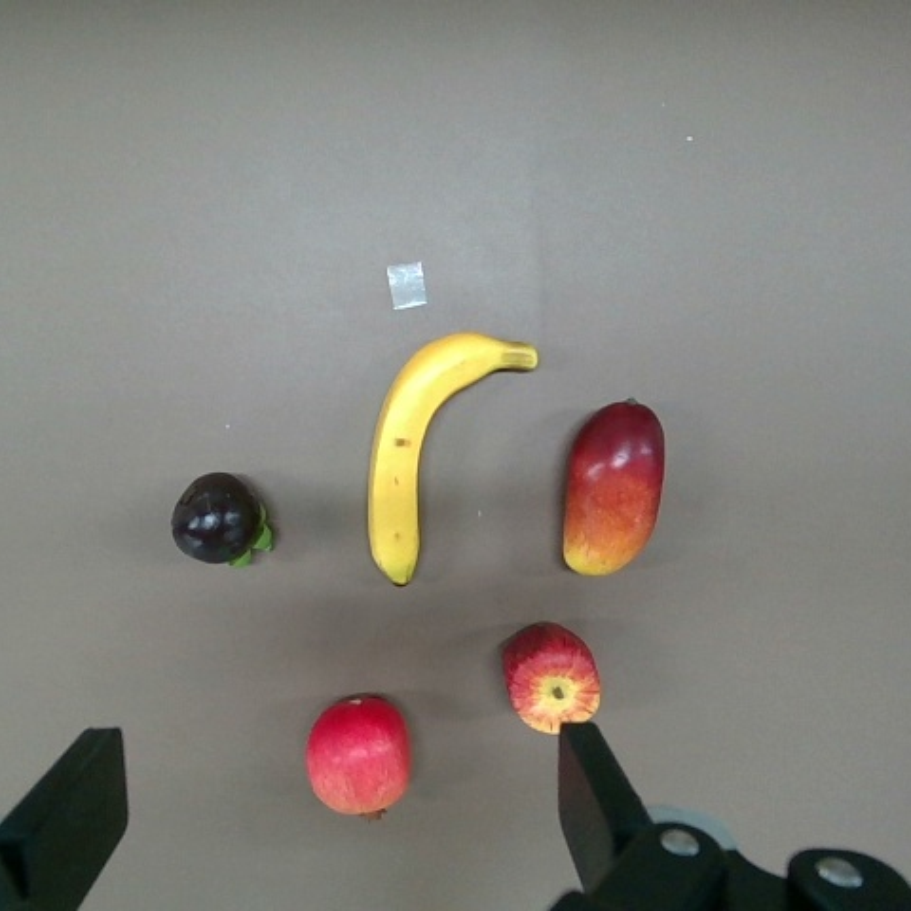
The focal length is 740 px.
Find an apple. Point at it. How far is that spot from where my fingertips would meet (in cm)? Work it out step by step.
Where the fingertips would meet: at (346, 741), depth ≈ 16.4 cm
Apple: at (551, 674), depth ≈ 49.5 cm
Forward = object depth − fingertip depth = 49.5 − 16.4 = 33.1 cm
Right of the fingertips ≈ 11.7 cm
Down from the fingertips ≈ 8.0 cm
Total distance = √(forward² + right² + down²) = √(33.1² + 11.7² + 8.0²) = 36.0 cm
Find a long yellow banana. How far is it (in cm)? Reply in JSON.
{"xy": [407, 445], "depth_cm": 49.7}
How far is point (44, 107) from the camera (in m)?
0.501
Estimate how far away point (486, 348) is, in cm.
49.8
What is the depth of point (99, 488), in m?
0.543
